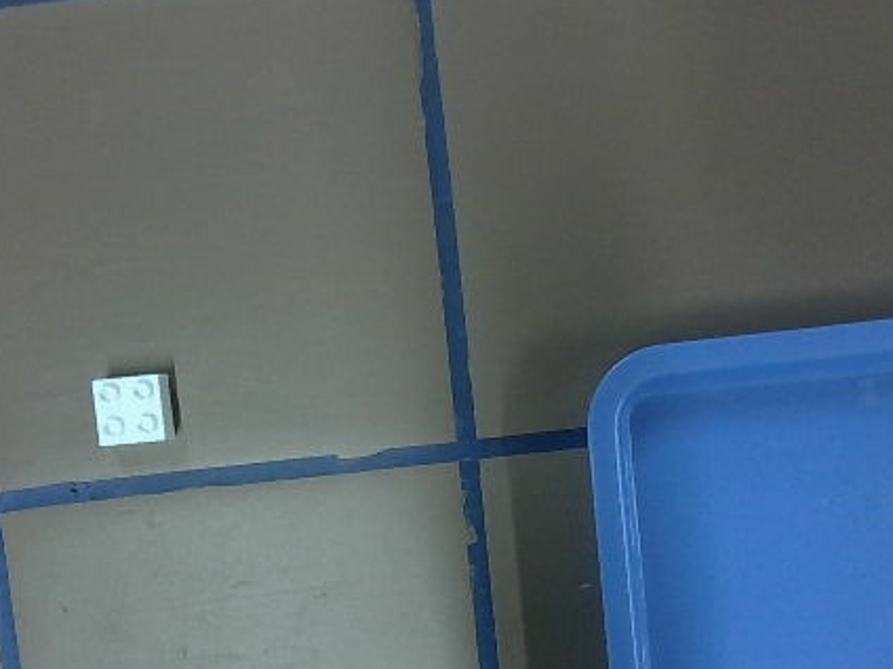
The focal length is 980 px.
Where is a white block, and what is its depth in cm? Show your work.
Position in the image: (133, 409)
Opposite edges: (96, 413), (172, 405)
Span in pixels = sqrt((172 - 96)**2 + (413 - 405)**2) = 76 px
True span ~ 3.5 cm
Depth = focal length * true span / span in pixels = 980 * 3.5 / 76 = 45.1 cm
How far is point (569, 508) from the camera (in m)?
0.482
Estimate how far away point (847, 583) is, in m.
0.481
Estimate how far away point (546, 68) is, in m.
0.462
